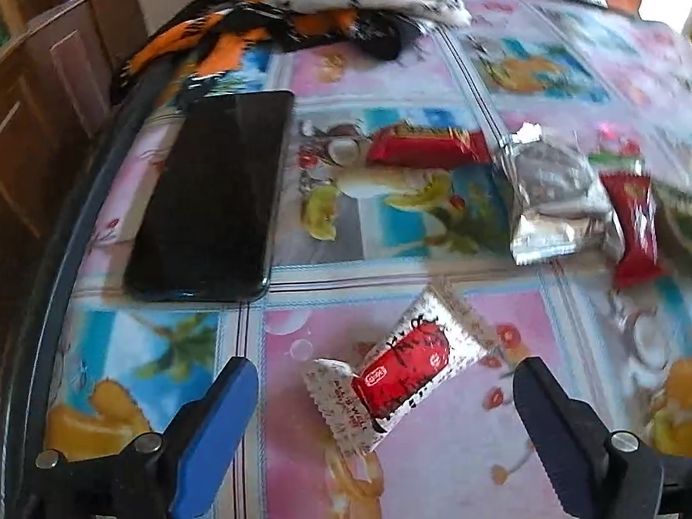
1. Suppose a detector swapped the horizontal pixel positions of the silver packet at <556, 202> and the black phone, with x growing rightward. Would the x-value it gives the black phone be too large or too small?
too large
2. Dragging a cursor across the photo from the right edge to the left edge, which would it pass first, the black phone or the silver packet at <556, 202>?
the silver packet
